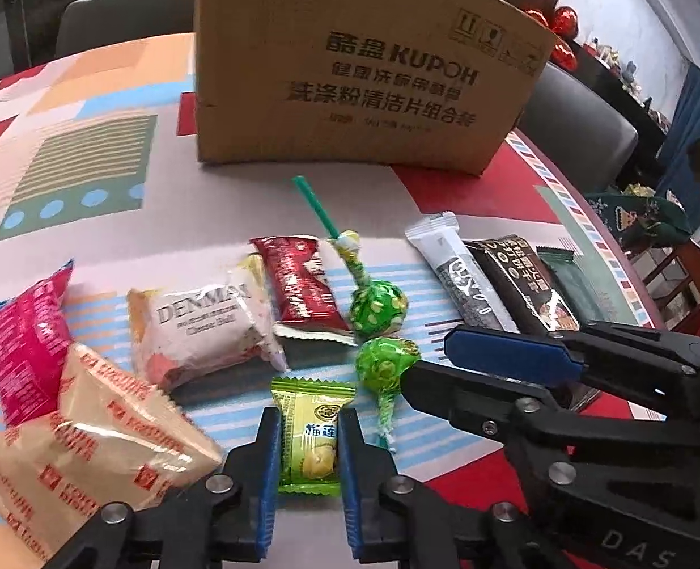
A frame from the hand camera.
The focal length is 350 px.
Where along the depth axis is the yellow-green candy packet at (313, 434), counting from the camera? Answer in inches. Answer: Approx. 4.3 in
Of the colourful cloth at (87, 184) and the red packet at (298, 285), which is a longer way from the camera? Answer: The colourful cloth
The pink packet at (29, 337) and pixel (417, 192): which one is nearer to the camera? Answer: The pink packet at (29, 337)
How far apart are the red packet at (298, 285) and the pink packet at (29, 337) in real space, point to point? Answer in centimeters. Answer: Approx. 10.8 cm
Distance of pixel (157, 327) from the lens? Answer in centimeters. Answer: Approx. 10.7 cm
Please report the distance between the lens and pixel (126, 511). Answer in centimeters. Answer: Approx. 5.3 cm
